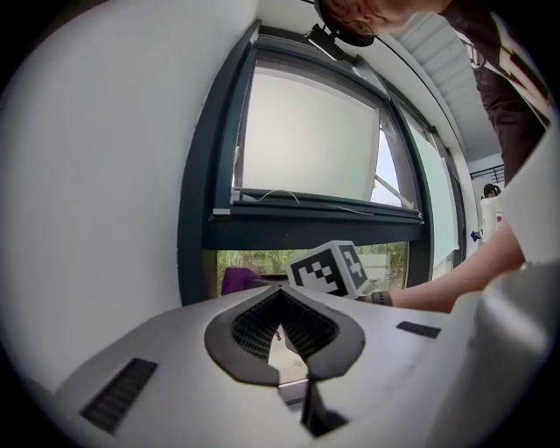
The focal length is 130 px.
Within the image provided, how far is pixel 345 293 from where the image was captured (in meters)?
0.098

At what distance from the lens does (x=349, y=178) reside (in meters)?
0.670

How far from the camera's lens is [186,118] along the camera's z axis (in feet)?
0.513

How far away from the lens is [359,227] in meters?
0.327

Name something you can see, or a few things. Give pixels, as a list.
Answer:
- window (309, 131)

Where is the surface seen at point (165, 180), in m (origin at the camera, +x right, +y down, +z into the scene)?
(-0.151, -0.056, 0.138)

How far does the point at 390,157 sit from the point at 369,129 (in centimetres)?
21.6

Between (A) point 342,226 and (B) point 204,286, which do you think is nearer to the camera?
(B) point 204,286

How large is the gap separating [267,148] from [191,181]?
44.4 cm

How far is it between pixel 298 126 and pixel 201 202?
1.917 feet

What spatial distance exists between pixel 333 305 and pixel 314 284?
0.135 feet

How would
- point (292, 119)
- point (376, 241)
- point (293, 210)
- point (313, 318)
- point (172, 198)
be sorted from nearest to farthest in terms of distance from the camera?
point (313, 318)
point (172, 198)
point (293, 210)
point (376, 241)
point (292, 119)

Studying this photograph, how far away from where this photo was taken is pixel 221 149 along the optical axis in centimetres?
23.1

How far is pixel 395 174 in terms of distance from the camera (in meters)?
0.564

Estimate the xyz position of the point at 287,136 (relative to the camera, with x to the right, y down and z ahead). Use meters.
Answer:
(0.034, -0.398, 0.541)

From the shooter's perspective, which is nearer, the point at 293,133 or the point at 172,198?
the point at 172,198

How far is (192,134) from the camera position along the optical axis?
0.192m

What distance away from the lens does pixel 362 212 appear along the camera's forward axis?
316 mm
